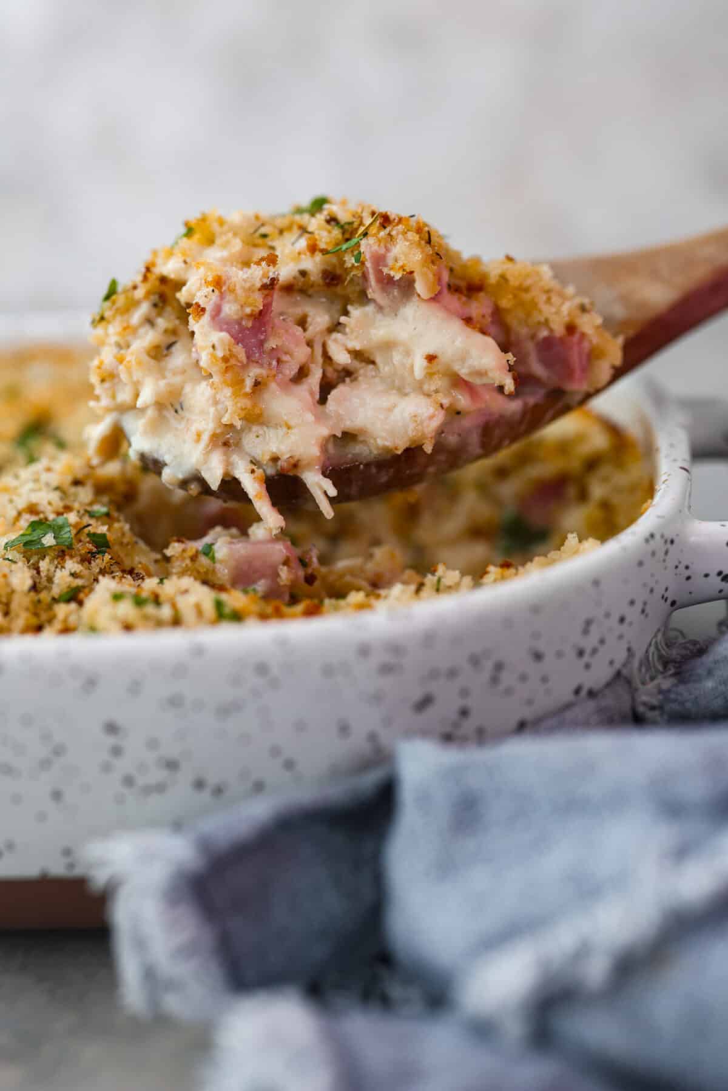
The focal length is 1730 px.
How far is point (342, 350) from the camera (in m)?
0.31
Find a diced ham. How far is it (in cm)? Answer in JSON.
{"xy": [264, 336], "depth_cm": 30.3}
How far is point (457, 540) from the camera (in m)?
0.40
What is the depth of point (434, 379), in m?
0.31
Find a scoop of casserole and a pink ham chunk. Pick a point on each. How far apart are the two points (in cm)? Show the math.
Scoop of casserole: at (323, 345), depth ≈ 31.2 cm
Pink ham chunk: at (259, 565), depth ≈ 31.2 cm
Offset across the image ≈ 4.1 cm
Depth offset = 31.2 − 31.2 = 0.0 cm
Straight-line distance = √(offset across the image² + depth offset²) = √(4.1² + 0.0²) = 4.1 cm
